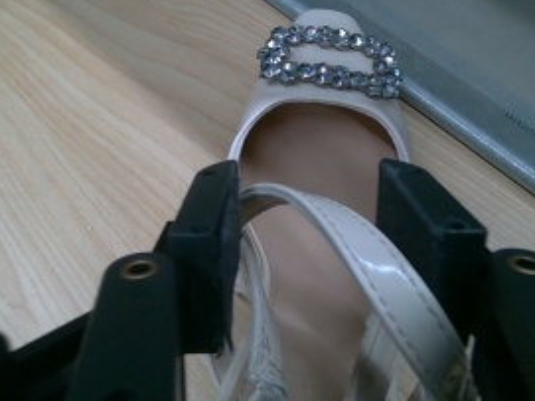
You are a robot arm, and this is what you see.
From the image, estimate how long the sparkly buckle at x=281, y=70 really is. I need it in centimetres. No need to be exact.
6 cm.
